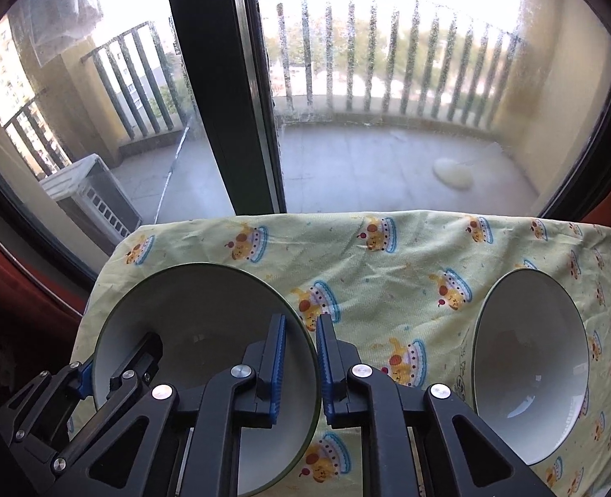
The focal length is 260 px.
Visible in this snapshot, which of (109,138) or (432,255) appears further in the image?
(109,138)

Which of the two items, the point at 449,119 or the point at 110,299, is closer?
the point at 110,299

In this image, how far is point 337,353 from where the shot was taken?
8.8 cm

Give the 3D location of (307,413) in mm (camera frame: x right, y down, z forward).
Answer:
(1, 71, 93)

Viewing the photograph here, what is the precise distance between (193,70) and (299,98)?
0.527ft

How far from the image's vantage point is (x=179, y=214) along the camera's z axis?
126.2 cm

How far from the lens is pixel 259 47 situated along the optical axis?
0.242 meters

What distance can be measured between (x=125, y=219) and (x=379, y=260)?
1411 mm

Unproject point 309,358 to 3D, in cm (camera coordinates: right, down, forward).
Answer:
(0.2, 4.8, 10.5)

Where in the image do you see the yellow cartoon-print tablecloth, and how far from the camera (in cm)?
[384, 256], 20.9 cm

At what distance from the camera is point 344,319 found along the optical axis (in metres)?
0.181

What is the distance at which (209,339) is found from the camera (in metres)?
0.142

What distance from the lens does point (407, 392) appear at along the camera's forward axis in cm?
7.1

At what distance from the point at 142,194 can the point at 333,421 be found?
1.731 meters

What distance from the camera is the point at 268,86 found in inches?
11.73

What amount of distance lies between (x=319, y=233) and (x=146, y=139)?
2174 millimetres

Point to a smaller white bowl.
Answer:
(529, 367)

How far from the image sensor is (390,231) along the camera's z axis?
0.222 meters

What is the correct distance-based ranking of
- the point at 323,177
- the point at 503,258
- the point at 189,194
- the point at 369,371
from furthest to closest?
the point at 189,194
the point at 323,177
the point at 503,258
the point at 369,371
